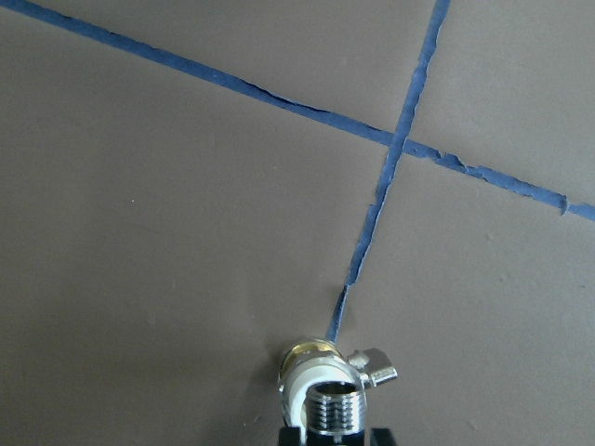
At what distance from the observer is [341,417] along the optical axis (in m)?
0.16

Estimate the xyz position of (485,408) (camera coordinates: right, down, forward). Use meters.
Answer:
(0.126, 0.126, 0.290)

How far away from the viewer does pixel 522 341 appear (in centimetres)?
29.5

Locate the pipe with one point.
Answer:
(333, 407)

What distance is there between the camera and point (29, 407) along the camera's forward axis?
0.27m

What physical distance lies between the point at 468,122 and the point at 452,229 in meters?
0.08

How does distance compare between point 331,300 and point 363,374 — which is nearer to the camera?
point 363,374

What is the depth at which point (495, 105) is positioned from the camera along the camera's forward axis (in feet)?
1.01

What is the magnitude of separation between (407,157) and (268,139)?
0.10 meters

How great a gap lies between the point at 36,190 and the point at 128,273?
0.08 metres

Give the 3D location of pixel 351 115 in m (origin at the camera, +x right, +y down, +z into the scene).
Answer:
(0.037, -0.075, 0.302)

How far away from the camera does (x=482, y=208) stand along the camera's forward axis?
301mm

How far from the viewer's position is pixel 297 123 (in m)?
0.30

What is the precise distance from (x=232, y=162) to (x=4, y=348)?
19.1 centimetres

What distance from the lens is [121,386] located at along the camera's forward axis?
0.28m

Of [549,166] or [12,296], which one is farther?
[549,166]

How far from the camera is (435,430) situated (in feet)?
0.94

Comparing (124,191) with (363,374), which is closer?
(363,374)
